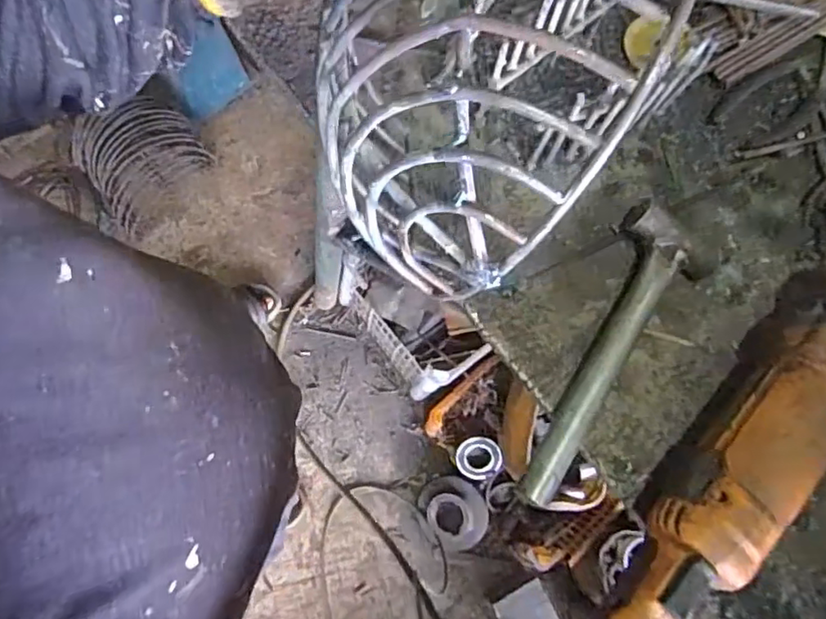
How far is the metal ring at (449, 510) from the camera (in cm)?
119.2
